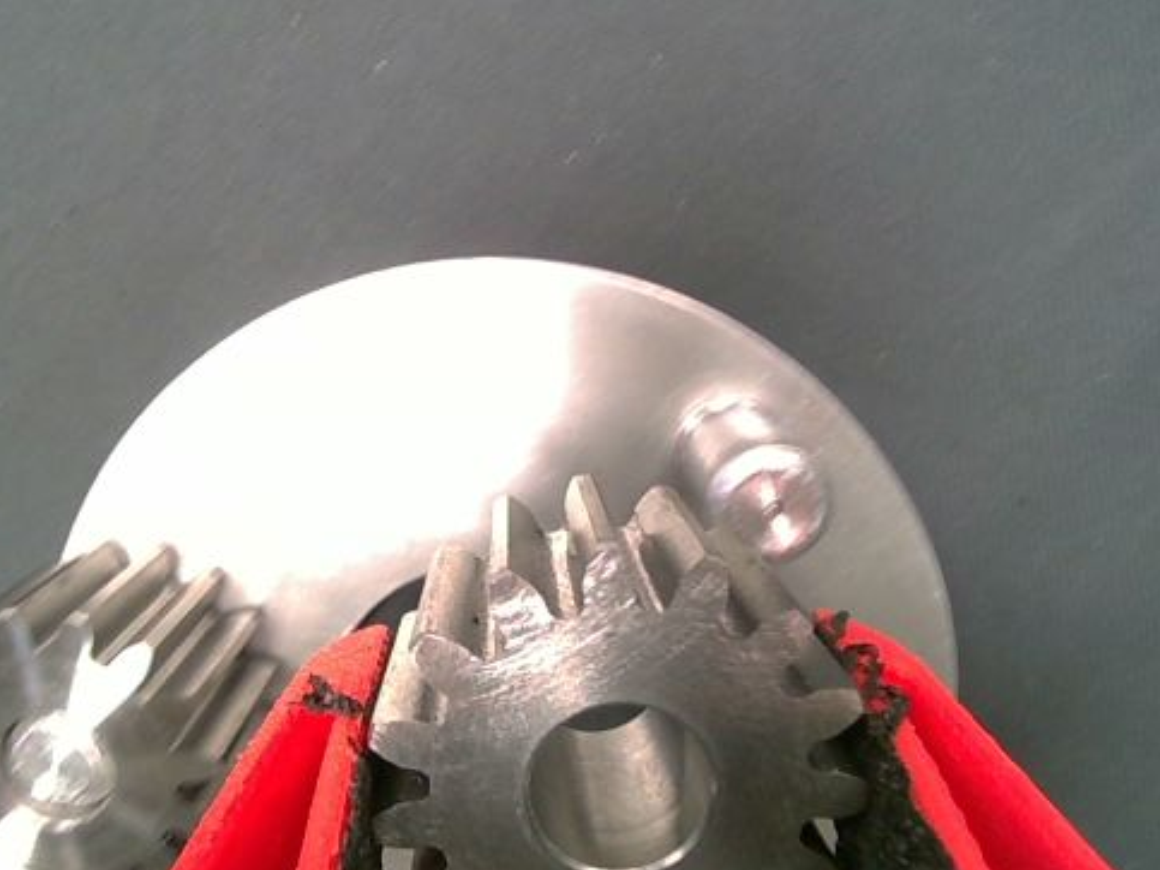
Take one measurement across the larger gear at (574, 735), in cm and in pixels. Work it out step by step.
Actual size: about 3.8 cm
Opposite edges: (375, 735), (836, 735)
Size in the image = 836 - 375 = 461 px
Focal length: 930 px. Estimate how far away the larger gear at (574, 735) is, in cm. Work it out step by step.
Depth = focal length * actual size / size in the image = 930 * 3.8 / 461 = 7.7 cm
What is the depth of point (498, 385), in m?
0.125
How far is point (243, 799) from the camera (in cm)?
6.9
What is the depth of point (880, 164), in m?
0.126
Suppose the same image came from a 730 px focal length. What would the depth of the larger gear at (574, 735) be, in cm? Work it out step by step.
Depth = focal length * actual size / size in the image = 730 * 3.8 / 461 = 6.0 cm
